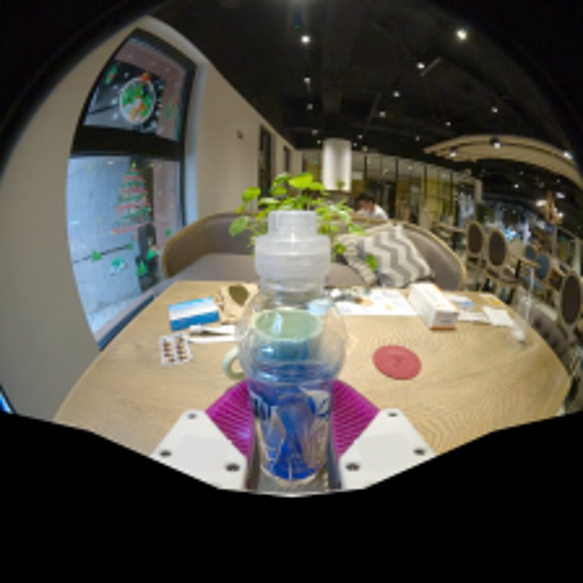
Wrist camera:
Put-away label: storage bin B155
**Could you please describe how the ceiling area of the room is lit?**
The ceiling is dark and dotted with small bright lights.

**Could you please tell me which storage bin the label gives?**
Bin B155

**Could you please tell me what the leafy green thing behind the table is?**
It is a plant with rounded green leaves.

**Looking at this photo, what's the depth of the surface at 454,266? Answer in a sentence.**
Relative to the camera, the surface at 454,266 sits at a depth of 1103mm.

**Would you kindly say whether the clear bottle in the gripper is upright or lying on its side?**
It is upright.

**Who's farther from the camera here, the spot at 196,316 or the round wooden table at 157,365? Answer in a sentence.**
In terms of distance to the camera, between the spot at 196,316 and the round wooden table at 157,365 the larger belongs to the spot at 196,316.

